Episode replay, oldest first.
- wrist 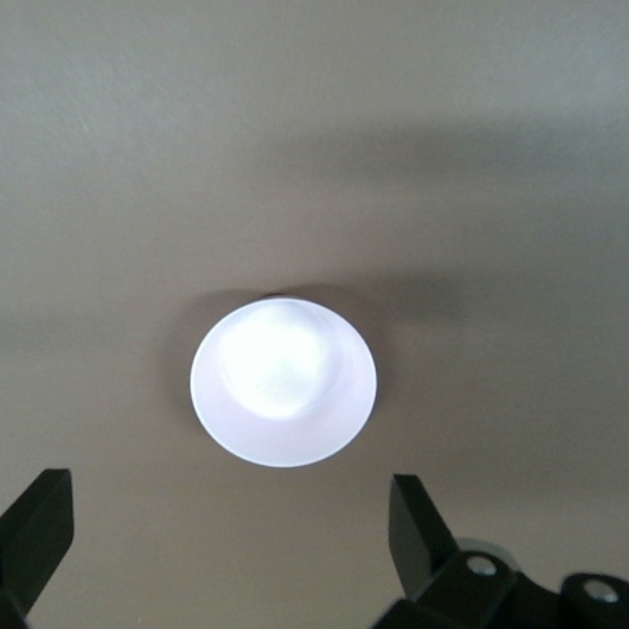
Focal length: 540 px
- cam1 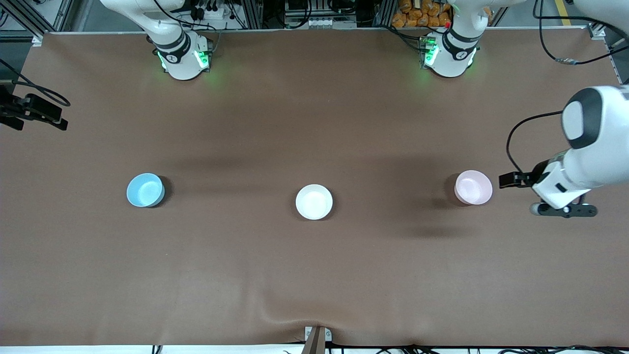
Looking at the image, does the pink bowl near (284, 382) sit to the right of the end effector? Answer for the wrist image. Yes.
